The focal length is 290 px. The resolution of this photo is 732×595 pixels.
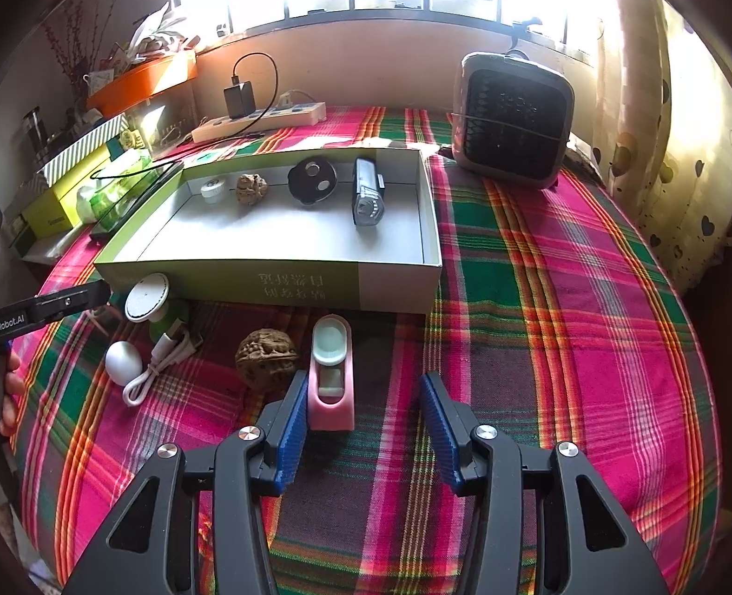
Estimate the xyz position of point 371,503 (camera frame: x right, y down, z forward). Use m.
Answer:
(0.002, 0.083, 0.093)

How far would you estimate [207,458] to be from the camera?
6.5cm

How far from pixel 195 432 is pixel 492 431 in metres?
0.130

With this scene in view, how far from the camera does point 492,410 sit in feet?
0.384

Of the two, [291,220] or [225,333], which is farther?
[291,220]

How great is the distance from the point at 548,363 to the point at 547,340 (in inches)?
0.59

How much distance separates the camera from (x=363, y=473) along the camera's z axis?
0.102 meters

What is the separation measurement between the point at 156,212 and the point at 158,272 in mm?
118

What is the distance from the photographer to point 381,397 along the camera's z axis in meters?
0.124

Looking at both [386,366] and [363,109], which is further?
[363,109]

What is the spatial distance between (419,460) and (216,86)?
758 mm

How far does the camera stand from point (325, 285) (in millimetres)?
138

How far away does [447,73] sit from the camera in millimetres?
404

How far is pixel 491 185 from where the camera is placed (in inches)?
9.69

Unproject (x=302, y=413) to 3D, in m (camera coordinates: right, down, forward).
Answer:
(-0.023, 0.043, 0.098)

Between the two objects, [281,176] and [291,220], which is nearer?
[291,220]

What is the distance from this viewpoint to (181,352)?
133 millimetres

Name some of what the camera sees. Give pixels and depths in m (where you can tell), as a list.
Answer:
- small grey heater (511, 117): 0.198 m
- white egg (123, 361): 0.113 m
- white cable (155, 366)
- white round fan (146, 299): 0.126 m
- curtain (669, 157)
- green cardboard box (227, 285): 0.144 m
